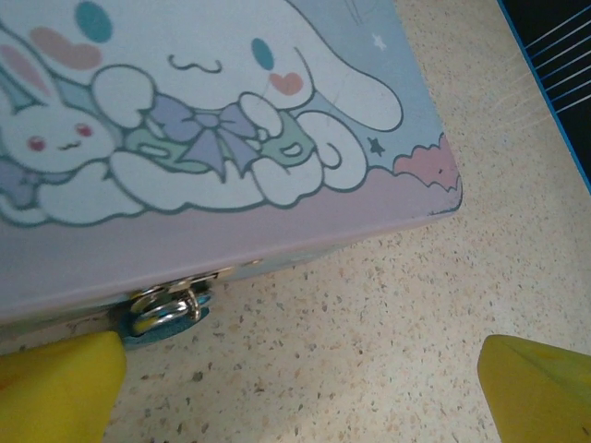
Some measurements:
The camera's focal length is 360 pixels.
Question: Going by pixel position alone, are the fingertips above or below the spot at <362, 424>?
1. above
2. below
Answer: 1

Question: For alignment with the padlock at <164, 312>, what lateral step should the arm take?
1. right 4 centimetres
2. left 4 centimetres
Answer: 2

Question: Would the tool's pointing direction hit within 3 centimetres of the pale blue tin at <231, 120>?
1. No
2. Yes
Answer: 1

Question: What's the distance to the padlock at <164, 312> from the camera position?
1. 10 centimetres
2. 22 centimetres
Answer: 1

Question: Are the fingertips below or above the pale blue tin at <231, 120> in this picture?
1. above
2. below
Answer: 2

